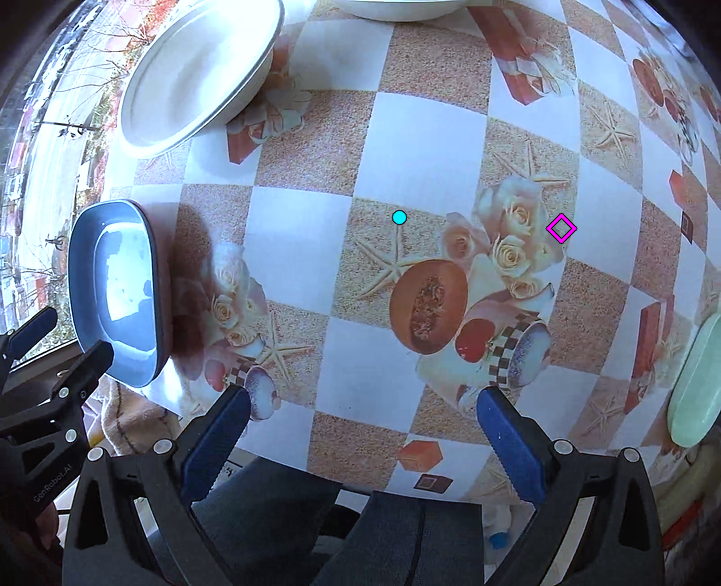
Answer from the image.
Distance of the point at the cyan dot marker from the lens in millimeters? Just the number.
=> 140
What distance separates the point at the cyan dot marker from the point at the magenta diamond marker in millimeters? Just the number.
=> 94
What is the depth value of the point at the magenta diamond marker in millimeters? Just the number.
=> 124
